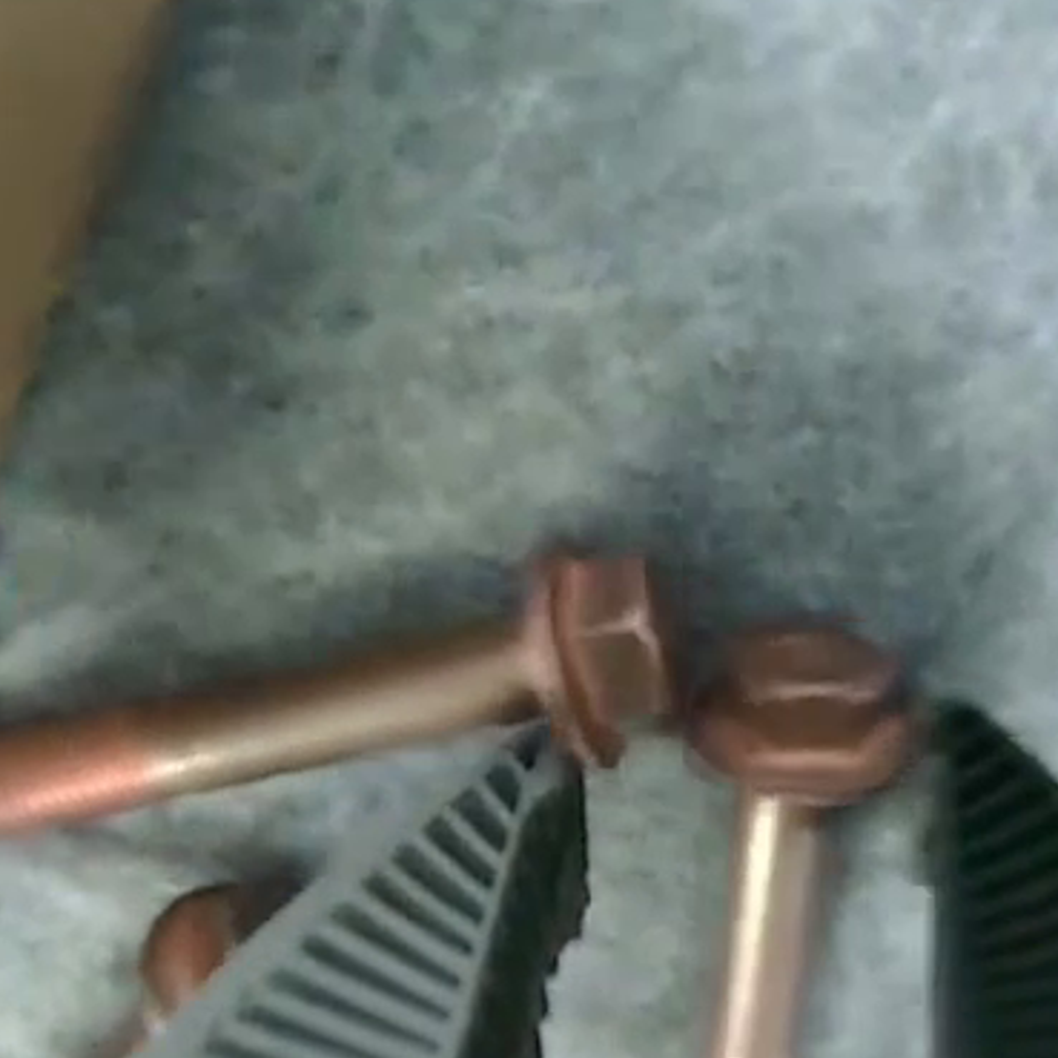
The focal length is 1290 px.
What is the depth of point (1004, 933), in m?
0.096
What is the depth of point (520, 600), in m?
0.126
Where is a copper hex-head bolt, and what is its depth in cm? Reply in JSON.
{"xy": [586, 658], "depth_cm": 11.6}
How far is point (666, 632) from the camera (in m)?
0.120
